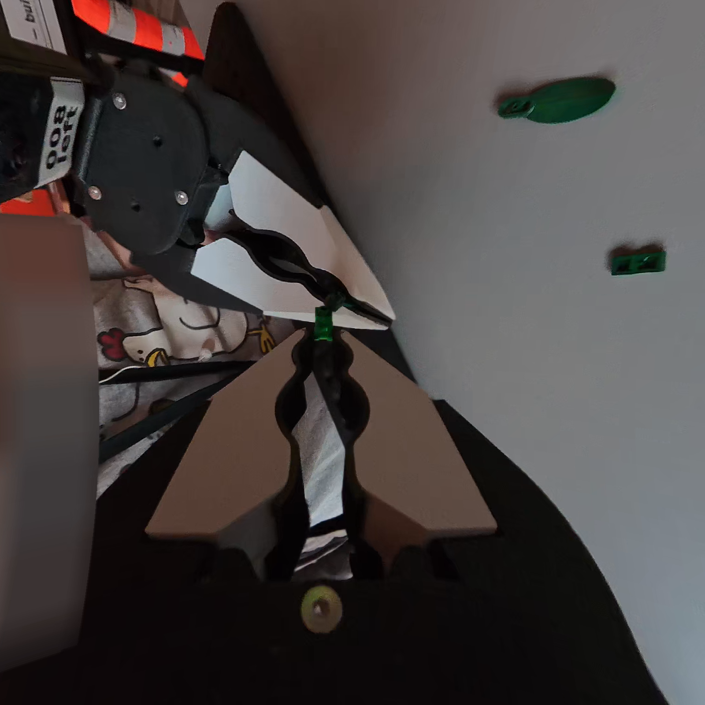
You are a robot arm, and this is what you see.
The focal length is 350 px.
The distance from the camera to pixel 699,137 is 14.4 centimeters.
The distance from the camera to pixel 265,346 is 37.8 centimeters.
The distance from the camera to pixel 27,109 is 10.3 centimeters.
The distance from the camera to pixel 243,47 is 31.0 centimeters.
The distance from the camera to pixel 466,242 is 21.7 centimeters.
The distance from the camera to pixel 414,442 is 8.3 centimeters.
